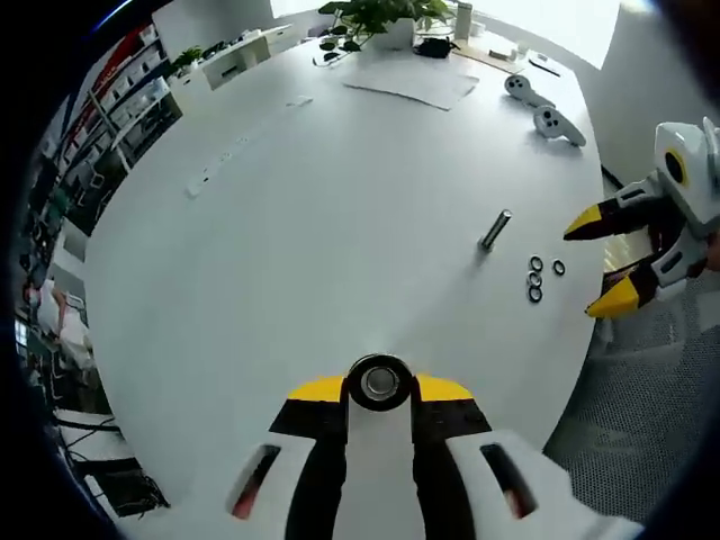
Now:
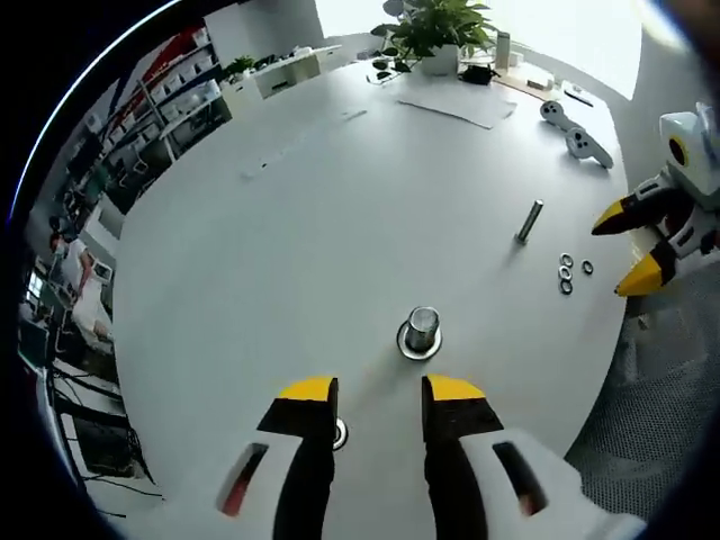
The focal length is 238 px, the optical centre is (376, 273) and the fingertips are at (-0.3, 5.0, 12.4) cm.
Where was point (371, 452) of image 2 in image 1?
[364, 459]
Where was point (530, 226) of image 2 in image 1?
[495, 235]
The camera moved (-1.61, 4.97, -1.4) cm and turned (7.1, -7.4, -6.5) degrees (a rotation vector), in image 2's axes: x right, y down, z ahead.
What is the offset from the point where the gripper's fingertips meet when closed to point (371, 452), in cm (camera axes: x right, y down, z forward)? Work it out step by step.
Match in image 1: (364, 459)
Lens distortion: too large to triangulate
Estimated depth ~ 15.5 cm
Right of the camera ~ -0.4 cm
Down from the camera ~ 14.7 cm
From the fingertips = (right, down, depth) - fingertips = (-0.4, 14.7, 15.5) - (-0.3, 5.0, 12.4) = (-0.1, 9.7, 3.1) cm
Between the fingers? no
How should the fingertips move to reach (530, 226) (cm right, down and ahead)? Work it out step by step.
Match in image 1: (495, 235)
Lens distortion: too large to triangulate
Estimated depth ~ 20.6 cm
Right of the camera ~ 16.0 cm
Down from the camera ~ -4.8 cm
From the fingertips = (right, down, depth) - fingertips = (16.0, -4.8, 20.6) - (-0.3, 5.0, 12.4) = (16.3, -9.8, 8.2) cm
Between the fingers? no
